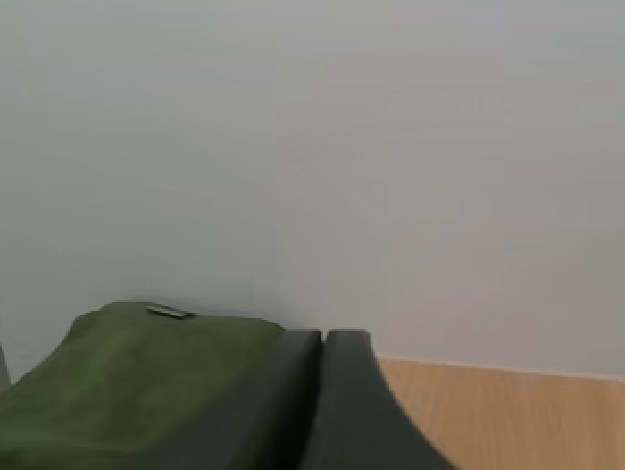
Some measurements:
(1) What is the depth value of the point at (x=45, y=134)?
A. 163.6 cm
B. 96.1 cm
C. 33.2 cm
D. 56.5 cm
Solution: D
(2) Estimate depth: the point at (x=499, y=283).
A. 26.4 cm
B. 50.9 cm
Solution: B
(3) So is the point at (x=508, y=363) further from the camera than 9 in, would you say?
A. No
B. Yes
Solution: B
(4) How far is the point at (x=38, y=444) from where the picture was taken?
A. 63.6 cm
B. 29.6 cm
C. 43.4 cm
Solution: C
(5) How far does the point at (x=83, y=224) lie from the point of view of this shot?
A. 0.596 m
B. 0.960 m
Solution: A
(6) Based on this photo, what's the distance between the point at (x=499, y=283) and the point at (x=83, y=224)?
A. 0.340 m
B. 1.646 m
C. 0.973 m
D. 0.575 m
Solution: A
